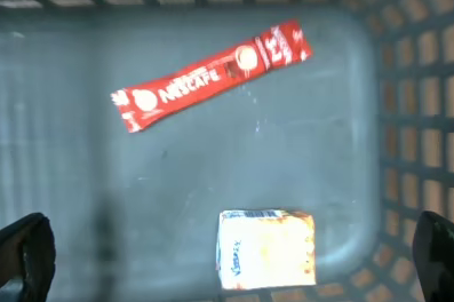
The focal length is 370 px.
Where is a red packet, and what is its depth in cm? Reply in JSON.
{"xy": [275, 49], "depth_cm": 29.9}
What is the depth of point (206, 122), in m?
0.302
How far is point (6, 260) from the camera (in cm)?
7.7
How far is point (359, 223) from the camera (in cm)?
31.7
